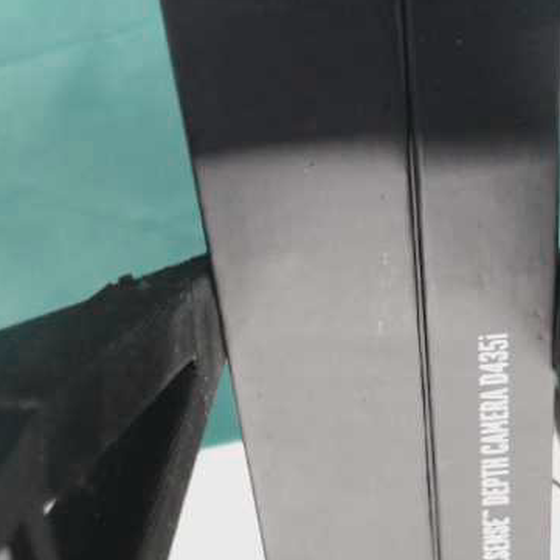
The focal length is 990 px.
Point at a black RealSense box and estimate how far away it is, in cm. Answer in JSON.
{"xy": [377, 258], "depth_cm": 14.5}
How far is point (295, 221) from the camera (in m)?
0.142
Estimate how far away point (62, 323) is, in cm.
12.0
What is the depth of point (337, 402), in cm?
16.0
